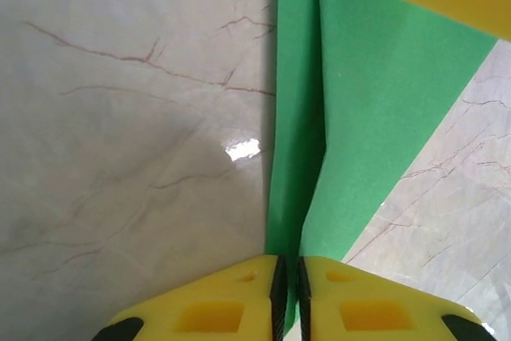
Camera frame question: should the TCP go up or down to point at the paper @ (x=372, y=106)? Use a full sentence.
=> In the wrist camera frame, the gripper points at the paper @ (x=372, y=106) by going up.
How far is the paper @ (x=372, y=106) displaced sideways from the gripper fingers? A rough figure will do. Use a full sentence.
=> Relative to the jaws, the side-to-side position of the paper @ (x=372, y=106) is 20 mm to the right.
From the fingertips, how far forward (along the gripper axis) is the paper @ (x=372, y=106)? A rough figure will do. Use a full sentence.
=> Ignoring sideways offset, the paper @ (x=372, y=106) is ahead of the fingertips along the tool axis by 20 mm.
